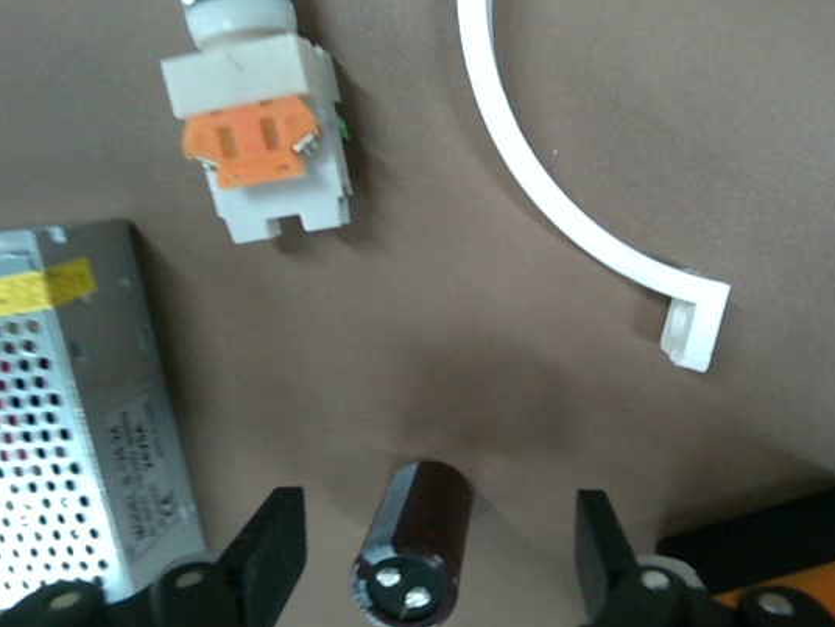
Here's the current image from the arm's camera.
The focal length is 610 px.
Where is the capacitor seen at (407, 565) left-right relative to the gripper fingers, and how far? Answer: left: 0.3 inches
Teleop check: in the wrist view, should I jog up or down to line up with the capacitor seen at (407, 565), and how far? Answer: down: 0.2 inches
